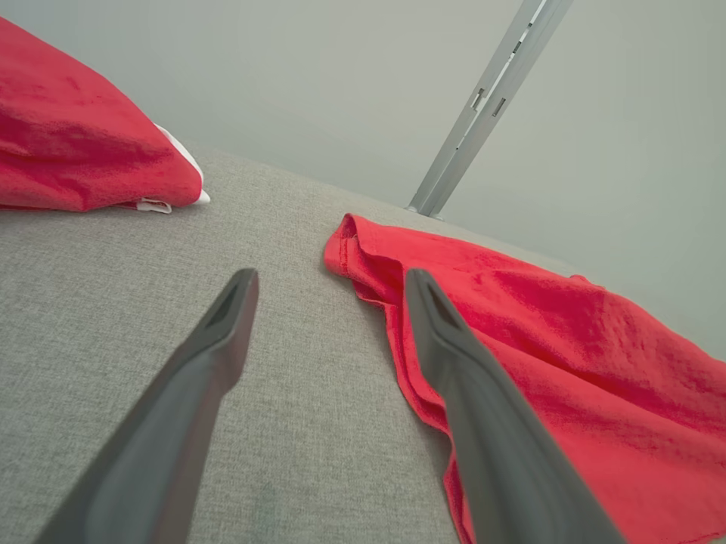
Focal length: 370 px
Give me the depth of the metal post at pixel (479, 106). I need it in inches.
About 27.5 in from the camera.

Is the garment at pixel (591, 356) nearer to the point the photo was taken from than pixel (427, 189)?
Yep.

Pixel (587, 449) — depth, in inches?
About 9.8 in.

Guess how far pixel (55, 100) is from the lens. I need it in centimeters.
Approximately 18.4 cm.

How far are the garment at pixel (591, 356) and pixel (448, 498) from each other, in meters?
The distance is about 0.155 m.

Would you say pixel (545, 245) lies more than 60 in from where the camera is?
Nope.

